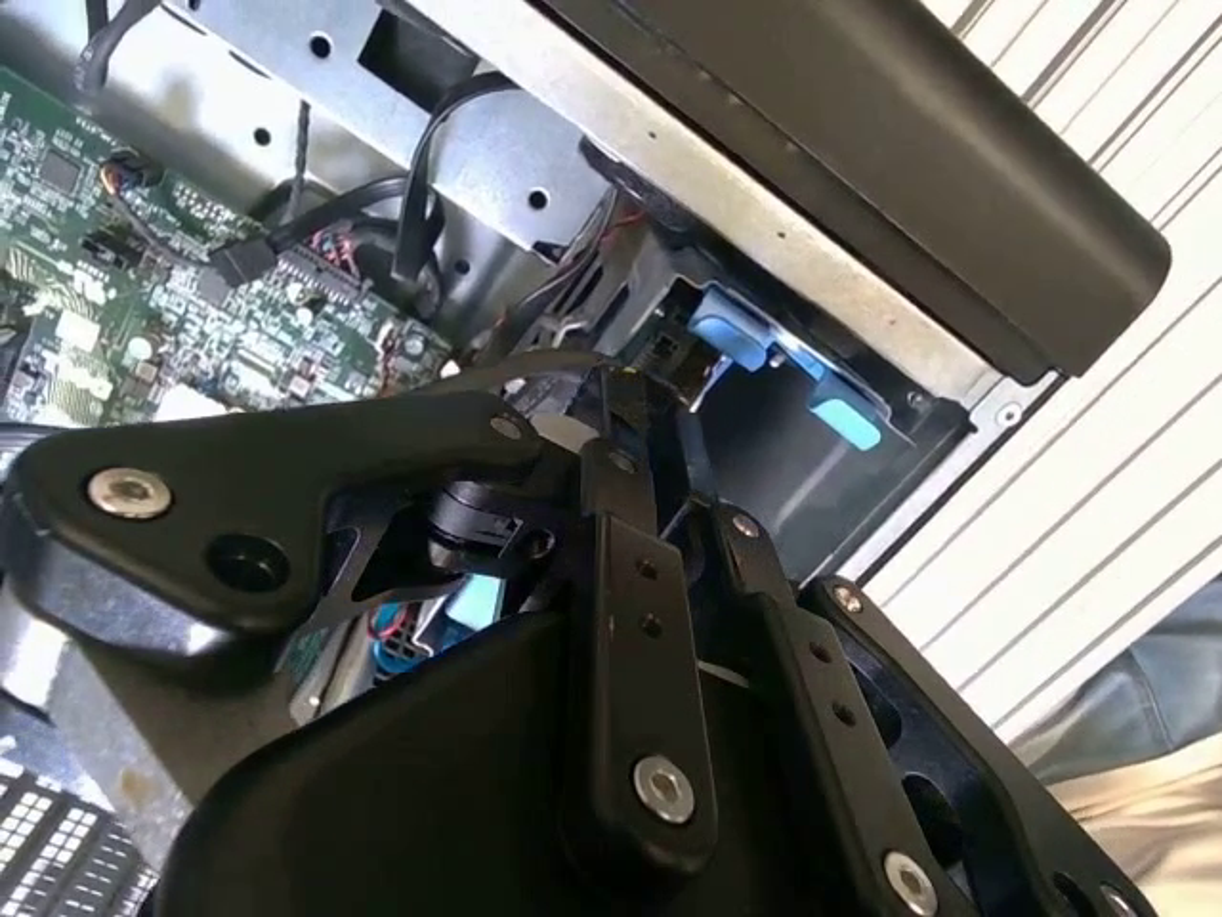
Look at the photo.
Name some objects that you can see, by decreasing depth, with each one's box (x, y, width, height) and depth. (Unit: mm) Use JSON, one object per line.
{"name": "green circuit board", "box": [0, 69, 447, 357], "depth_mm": 283}
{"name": "black cable", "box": [111, 191, 99, 78], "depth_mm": 266}
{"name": "black cable", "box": [267, 176, 142, 76], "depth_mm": 262}
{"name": "black cable", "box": [391, 73, 126, 208], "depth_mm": 207}

